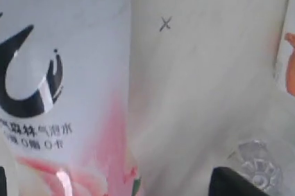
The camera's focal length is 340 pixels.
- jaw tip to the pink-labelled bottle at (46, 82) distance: 4.2 cm
